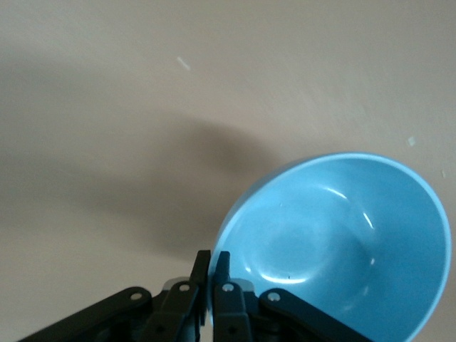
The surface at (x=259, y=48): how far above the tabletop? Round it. 0 inches.
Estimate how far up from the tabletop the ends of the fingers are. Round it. 4 inches.
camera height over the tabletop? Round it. 9 inches.
